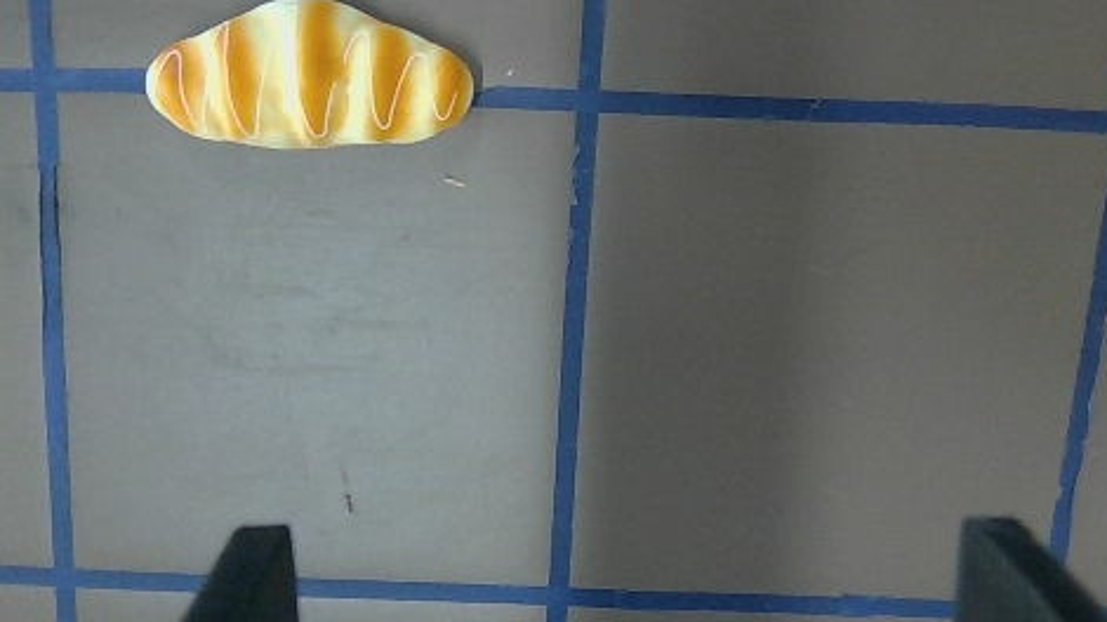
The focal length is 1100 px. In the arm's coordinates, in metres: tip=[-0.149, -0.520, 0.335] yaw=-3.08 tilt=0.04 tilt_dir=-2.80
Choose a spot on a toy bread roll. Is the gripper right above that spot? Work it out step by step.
Toy bread roll: at (312, 71)
Going straight down, the gripper lands at: (559, 220)
Gap right in the picture ≈ -0.099 m
Gap up in the picture ≈ 0.067 m
Picture right, in the arm's axes = (cos(yaw), sin(yaw)) = (cos(-3.08), sin(-3.08)) = (-0.998, -0.062)
Picture up, in the arm's axes = (-sin(yaw), cos(yaw)) = (0.062, -0.998)
Move = gap right · picture right + gap up · picture up = -0.099 · (-0.998, -0.062) + 0.067 · (0.062, -0.998) = (0.103, -0.061) m
Goal = tip + move = (-0.149, -0.520) + (0.103, -0.061) = (-0.046, -0.581) m
Distance to move = √(0.103² + (-0.061)²) = 0.120 m
Lined up (within 0.02 m)? 0.120 ≥ 0.02, so no
